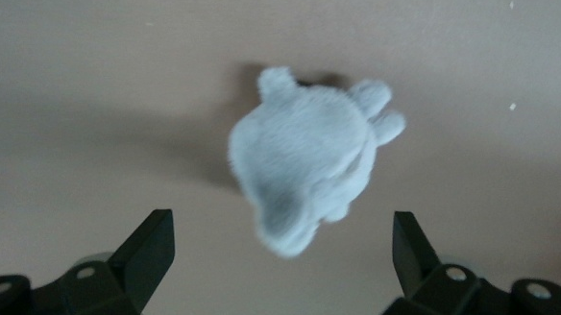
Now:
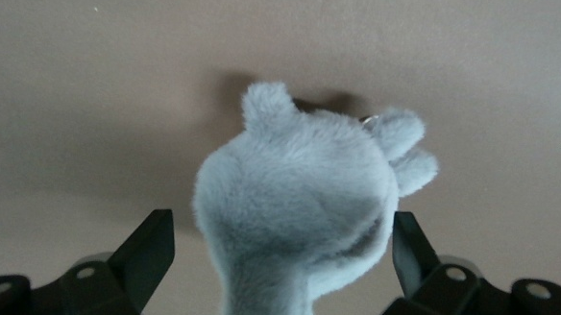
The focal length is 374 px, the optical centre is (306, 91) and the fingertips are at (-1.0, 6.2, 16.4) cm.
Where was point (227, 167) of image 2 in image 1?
[252, 126]
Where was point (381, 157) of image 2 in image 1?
[360, 115]
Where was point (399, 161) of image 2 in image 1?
[375, 119]
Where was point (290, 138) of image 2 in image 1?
[294, 103]
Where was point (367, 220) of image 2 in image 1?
[352, 154]
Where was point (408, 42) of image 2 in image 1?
[378, 32]
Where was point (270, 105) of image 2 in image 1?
[278, 83]
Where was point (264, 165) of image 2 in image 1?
[278, 122]
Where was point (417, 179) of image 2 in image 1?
[390, 131]
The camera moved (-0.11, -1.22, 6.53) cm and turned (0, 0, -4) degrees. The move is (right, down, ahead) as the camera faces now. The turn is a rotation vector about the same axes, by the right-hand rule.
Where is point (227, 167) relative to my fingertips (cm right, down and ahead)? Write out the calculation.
Match in image 1: (252, 126)
Lens distortion: small
Corrected for the turn = (252, 126) rotated by (0, 0, 4) degrees = (250, 122)
Disparity in y = 122 - 167 = -45 px
Pixels from centre = 122 - 91 = 31 px
Depth = (focal length · move down - pixels from centre · move ahead) / disparity = (374 · (-1.22) - 31 · 6.53) / (-45) = (-456.28 - 202.43) / (-45) = -658.71 / (-45) = 14.6 cm
Right of the camera = (x - centre x) · depth / focal length = (227 - 306) · 14.6 / 374 = -3.1 cm
Down from the camera = (y - centre y) · depth / focal length = (167 - 91) · 14.6 / 374 = 3.0 cm
From the fingertips = (right, down, depth) - fingertips = (-3.1, 3.0, 14.6) - (-1.0, 6.2, 16.4) = (-2.1, -3.2, -1.8) cm
Between the fingers? no
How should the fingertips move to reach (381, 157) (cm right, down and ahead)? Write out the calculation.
Match in image 1: (360, 115)
Lens distortion: small
Corrected for the turn = (360, 115) rotated by (0, 0, 4) degrees = (358, 119)
Disparity in y = 119 - 157 = -38 px
Pixels from centre = 119 - 91 = 28 px
Depth = (focal length · move down - pixels from centre · move ahead) / disparity = (374 · (-1.22) - 28 · 6.53) / (-38) = (-456.28 - 182.84) / (-38) = -639.12 / (-38) = 16.8 cm
Right of the camera = (x - centre x) · depth / focal length = (381 - 306) · 16.8 / 374 = 3.4 cm
Down from the camera = (y - centre y) · depth / focal length = (157 - 91) · 16.8 / 374 = 3.0 cm
From the fingertips = (right, down, depth) - fingertips = (3.4, 3.0, 16.8) - (-1.0, 6.2, 16.4) = (4.4, -3.2, 0.4) cm
Between the fingers? no
